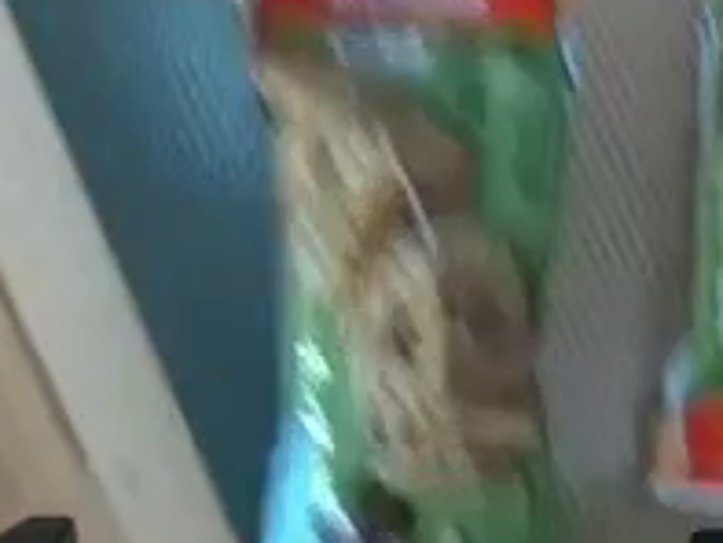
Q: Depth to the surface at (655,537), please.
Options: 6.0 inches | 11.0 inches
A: 6.0 inches
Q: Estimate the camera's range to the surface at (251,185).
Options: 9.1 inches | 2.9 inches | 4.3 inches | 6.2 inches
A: 6.2 inches
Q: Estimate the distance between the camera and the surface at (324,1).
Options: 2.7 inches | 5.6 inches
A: 5.6 inches
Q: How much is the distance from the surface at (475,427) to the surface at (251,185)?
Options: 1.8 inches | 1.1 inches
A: 1.8 inches
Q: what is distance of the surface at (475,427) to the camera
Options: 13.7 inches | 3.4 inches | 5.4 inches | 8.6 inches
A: 5.4 inches
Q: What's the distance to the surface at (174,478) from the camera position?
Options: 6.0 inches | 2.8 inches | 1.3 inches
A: 6.0 inches
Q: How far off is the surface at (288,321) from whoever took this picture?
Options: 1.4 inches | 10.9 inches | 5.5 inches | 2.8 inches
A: 5.5 inches
